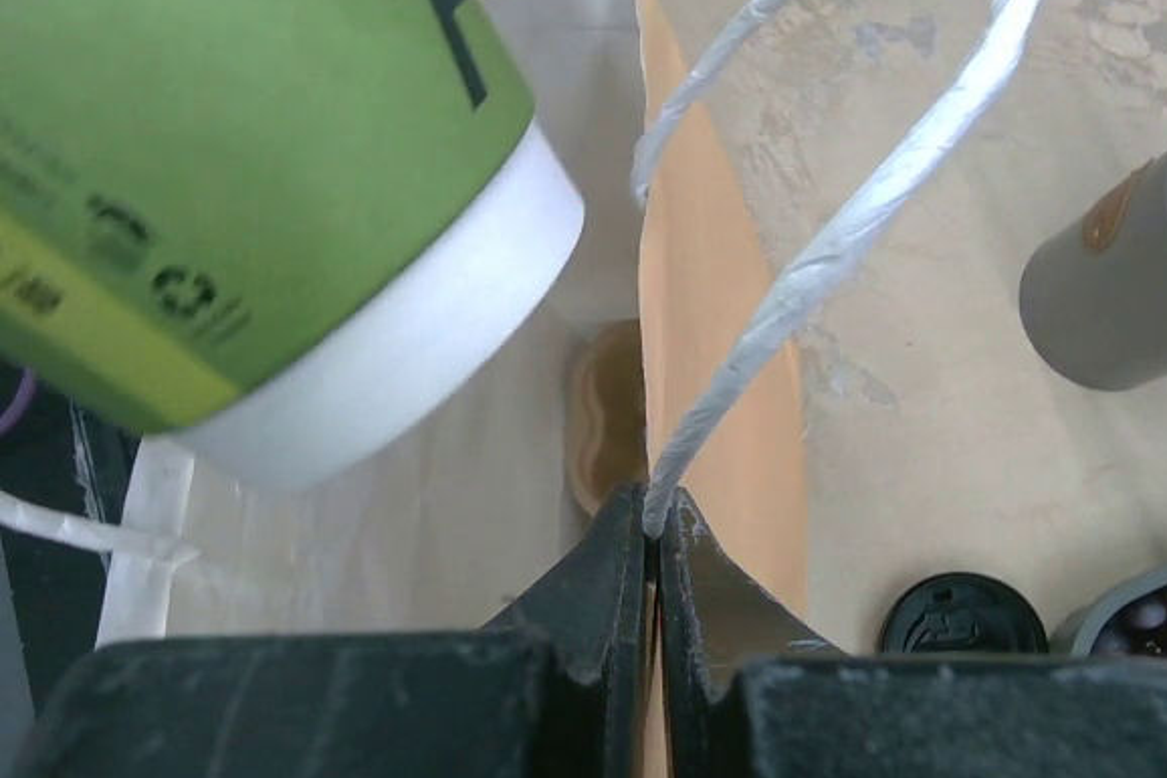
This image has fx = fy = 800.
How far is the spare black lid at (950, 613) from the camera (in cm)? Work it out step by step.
Real span ≈ 7.8 cm
Opposite edges: (889, 613), (1034, 613)
Apparent span = 1034 − 889 = 145 px
Distance from the camera = focal length × real span ÷ apparent span = 800 × 7.8 ÷ 145 = 43.0 cm
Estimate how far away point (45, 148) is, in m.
0.07
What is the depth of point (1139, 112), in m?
0.52
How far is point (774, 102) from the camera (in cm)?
50.5
